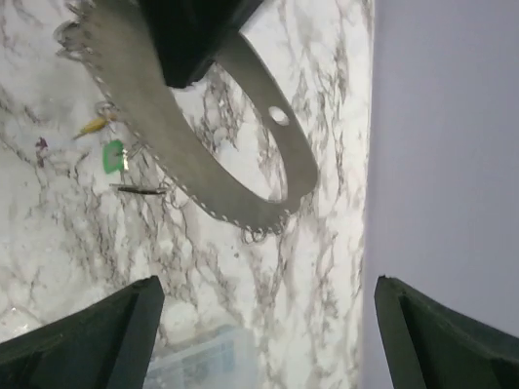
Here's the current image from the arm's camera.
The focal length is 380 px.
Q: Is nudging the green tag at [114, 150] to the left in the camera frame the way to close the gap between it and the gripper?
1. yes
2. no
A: 2.
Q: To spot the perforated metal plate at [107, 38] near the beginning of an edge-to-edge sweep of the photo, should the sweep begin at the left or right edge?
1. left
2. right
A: 1.
